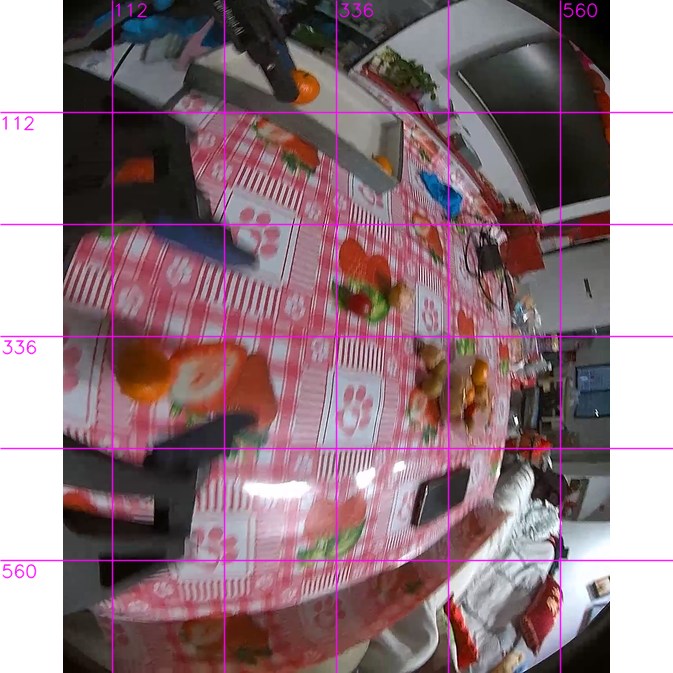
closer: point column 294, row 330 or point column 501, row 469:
point column 294, row 330
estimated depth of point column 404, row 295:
10.0 inches
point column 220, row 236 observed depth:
3.3 inches
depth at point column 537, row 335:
35.6 inches
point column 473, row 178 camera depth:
61.4 inches
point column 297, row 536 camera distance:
7.1 inches
